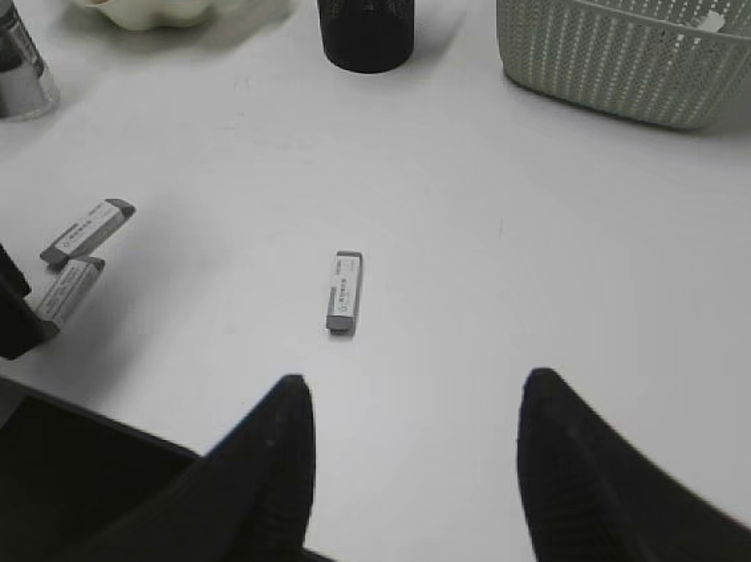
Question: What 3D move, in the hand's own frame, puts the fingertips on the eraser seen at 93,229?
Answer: 19.4 centimeters left, 5.9 centimeters down, 28.3 centimeters forward

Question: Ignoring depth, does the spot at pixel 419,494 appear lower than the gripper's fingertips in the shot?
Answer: Yes

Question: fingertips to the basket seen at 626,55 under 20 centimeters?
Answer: No

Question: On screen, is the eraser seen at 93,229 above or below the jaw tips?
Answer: Above

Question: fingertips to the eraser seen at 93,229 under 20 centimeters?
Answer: No

